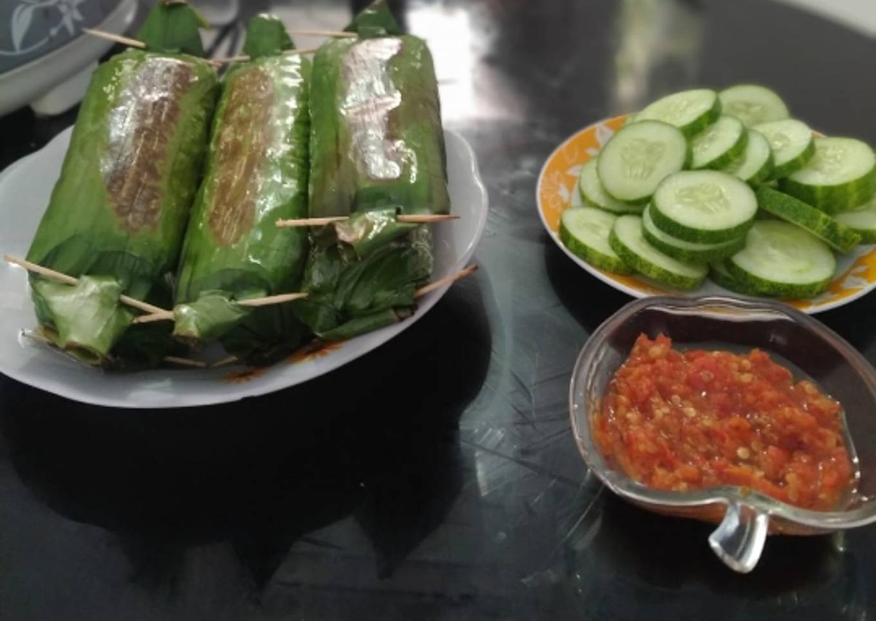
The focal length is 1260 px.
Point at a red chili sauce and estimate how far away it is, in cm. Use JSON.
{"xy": [724, 425], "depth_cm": 44.0}
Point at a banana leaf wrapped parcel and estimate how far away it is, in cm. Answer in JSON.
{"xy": [250, 204], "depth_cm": 49.3}
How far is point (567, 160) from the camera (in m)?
0.581
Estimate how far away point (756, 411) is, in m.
0.444
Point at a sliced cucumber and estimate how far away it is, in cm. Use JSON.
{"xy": [782, 261], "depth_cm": 50.9}
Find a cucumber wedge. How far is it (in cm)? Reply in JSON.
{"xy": [703, 207], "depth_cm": 50.6}
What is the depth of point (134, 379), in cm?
47.3
